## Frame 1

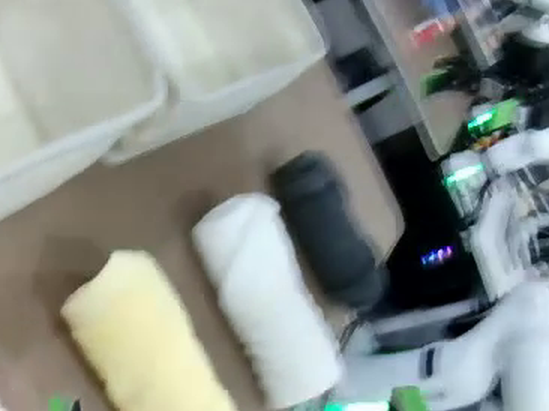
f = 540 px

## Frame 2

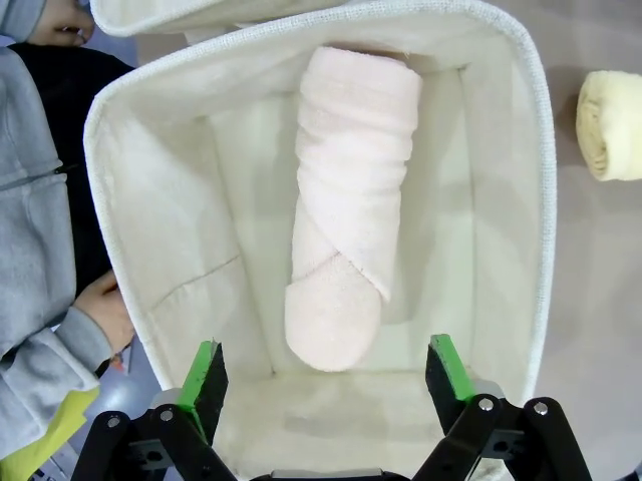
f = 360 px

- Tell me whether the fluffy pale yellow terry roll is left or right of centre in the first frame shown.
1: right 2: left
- 2
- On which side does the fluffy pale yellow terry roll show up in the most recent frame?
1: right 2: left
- 1
